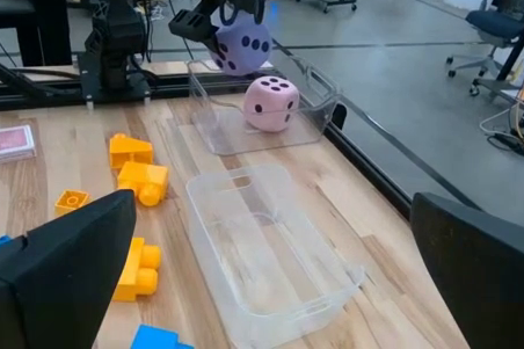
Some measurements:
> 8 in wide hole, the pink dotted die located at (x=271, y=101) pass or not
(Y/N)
Y
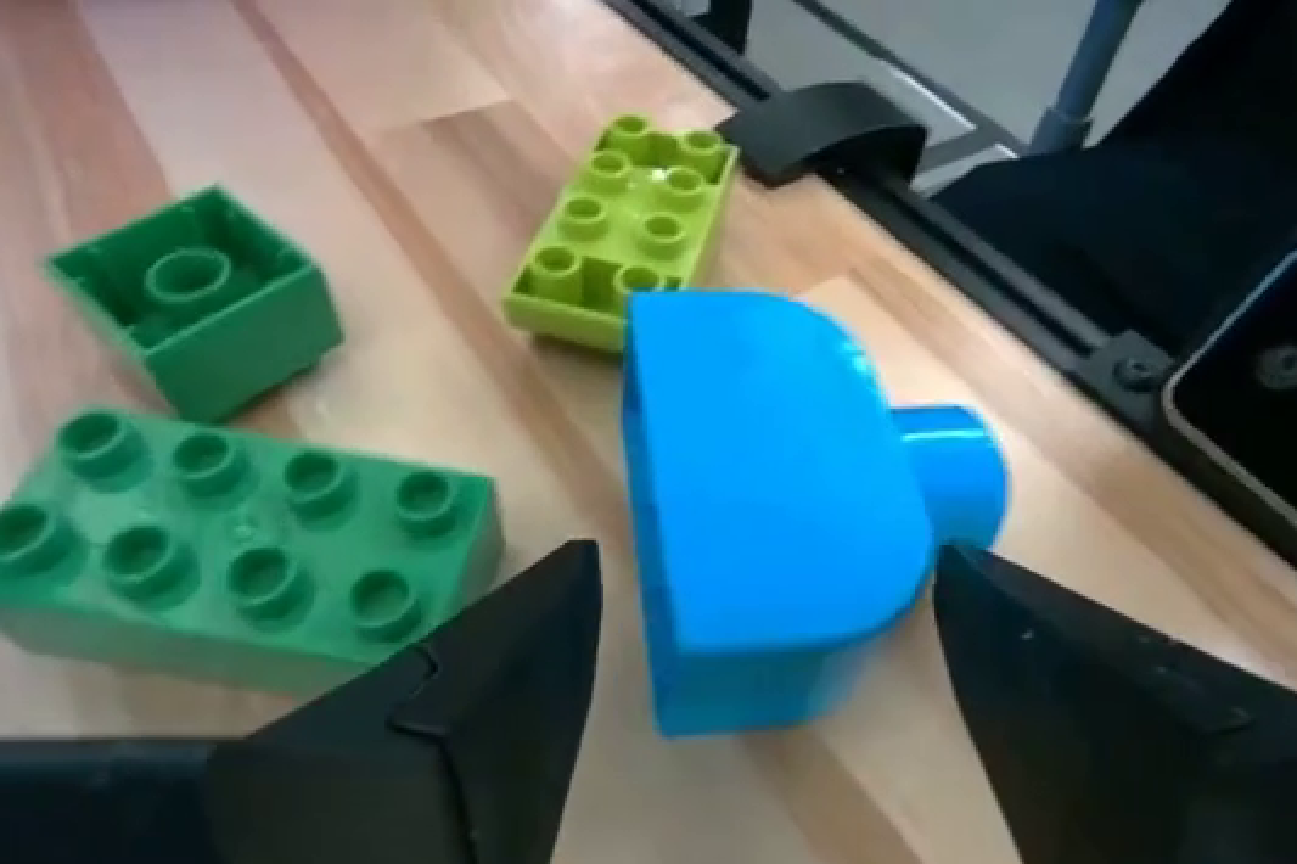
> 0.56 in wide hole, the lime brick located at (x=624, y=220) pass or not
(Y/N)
N
